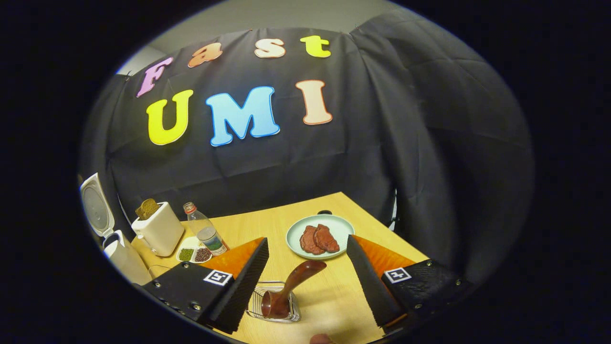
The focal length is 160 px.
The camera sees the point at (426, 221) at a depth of 57 cm.
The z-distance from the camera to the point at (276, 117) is 73 cm.
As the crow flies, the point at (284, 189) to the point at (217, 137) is 47 cm.
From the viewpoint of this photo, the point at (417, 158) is 60 cm away.
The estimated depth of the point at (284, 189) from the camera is 82 cm.
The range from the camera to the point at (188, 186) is 65 cm.
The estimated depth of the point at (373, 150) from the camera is 79 cm.
